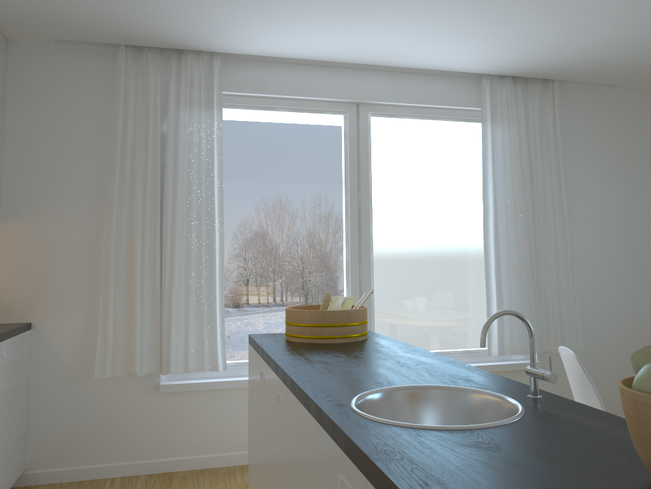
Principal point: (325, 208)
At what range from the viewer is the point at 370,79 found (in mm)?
4129

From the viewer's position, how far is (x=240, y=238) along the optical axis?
3.87 metres

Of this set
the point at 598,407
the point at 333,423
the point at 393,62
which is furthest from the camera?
the point at 393,62

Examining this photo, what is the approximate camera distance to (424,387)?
1.52 metres

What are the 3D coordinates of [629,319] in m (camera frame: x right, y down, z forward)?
(2.42, 0.88, 4.48)

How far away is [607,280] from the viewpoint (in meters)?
4.46

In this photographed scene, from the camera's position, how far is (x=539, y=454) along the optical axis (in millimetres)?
975

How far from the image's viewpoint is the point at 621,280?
4493 millimetres

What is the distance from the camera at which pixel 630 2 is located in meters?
3.11

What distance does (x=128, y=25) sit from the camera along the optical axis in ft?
10.9

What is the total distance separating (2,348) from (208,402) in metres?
1.29

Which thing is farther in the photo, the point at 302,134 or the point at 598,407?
the point at 302,134

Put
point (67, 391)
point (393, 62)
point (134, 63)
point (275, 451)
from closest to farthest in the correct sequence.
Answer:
point (275, 451) < point (67, 391) < point (134, 63) < point (393, 62)

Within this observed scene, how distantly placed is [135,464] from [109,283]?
1.13 meters

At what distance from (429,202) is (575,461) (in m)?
3.36

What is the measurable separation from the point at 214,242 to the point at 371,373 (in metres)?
2.14

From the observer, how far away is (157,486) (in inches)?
130

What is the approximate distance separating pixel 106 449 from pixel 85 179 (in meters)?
1.68

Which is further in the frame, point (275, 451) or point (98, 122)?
point (98, 122)

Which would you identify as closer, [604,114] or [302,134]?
[302,134]

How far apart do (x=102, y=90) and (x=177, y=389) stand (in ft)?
6.47

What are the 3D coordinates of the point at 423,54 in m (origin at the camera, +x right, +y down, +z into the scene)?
(0.67, -1.06, 3.85)

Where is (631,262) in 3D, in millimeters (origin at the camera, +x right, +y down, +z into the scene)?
(2467, 432, 4534)
